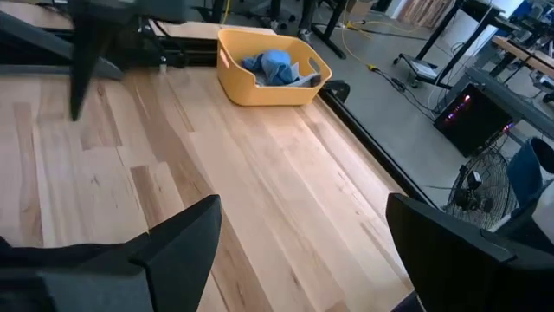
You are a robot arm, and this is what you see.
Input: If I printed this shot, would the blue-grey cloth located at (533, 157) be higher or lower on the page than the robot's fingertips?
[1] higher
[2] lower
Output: 1
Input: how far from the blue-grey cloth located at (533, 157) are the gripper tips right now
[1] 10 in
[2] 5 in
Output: 1
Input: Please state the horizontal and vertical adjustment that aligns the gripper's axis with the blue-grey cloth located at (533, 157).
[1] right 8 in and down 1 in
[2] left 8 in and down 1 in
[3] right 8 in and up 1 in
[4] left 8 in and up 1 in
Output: 1
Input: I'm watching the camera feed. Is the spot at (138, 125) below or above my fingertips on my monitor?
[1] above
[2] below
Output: 1
